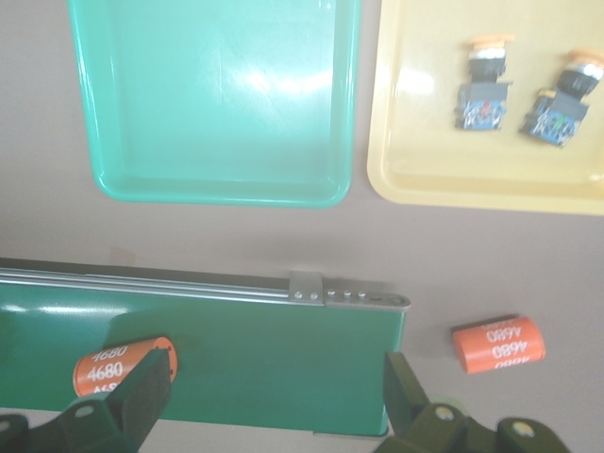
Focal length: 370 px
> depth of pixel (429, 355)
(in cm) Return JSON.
{"result_cm": 42.7}
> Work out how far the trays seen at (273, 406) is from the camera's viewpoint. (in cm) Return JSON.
{"result_cm": 37.4}
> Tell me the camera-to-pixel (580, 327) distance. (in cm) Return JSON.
{"result_cm": 40.8}
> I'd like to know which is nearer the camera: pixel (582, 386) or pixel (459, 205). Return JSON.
{"result": "pixel (459, 205)"}
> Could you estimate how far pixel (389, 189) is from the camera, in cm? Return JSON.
{"result_cm": 34.7}
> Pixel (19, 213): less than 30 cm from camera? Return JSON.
{"result": false}
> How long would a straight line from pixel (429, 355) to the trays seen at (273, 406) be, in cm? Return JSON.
{"result_cm": 19.0}
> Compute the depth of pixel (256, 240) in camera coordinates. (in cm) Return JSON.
{"result_cm": 39.3}
